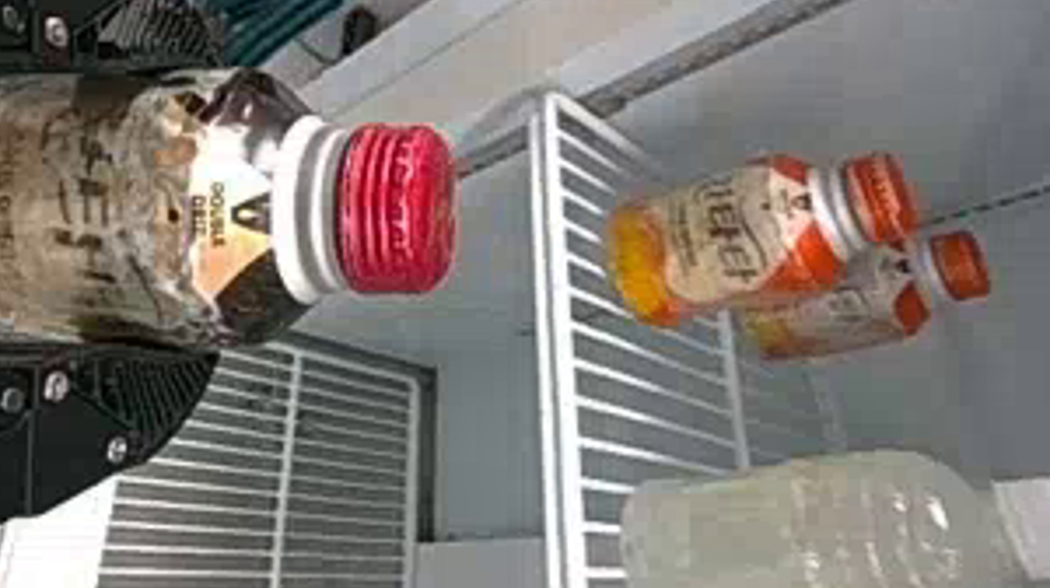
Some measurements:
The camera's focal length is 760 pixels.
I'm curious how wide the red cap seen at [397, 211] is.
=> About 27 millimetres.
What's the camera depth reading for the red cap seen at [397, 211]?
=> About 162 millimetres.
